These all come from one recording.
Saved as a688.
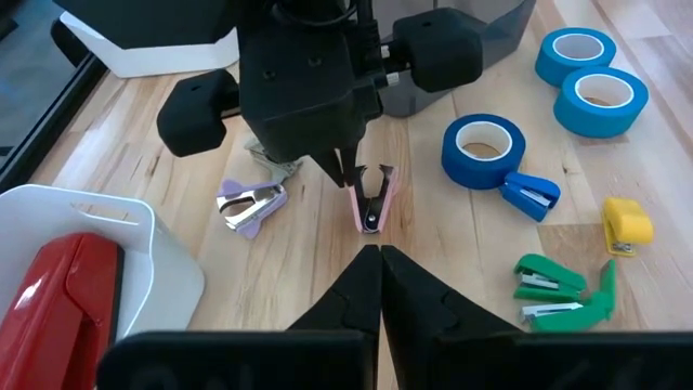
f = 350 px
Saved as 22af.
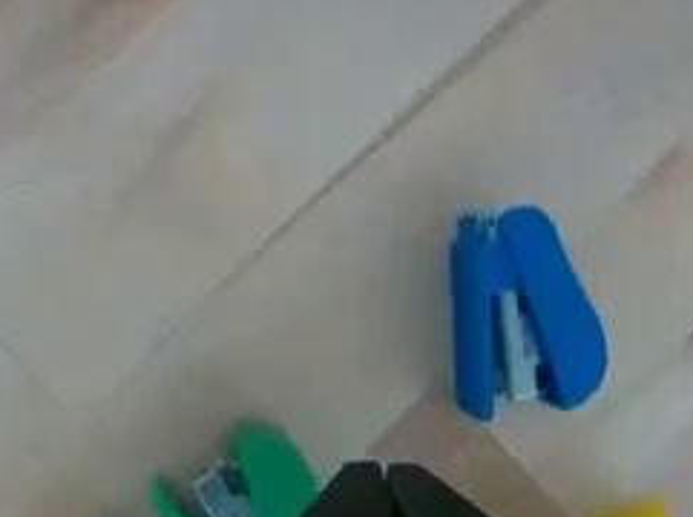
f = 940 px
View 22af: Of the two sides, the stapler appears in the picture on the right.
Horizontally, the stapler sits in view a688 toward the left.
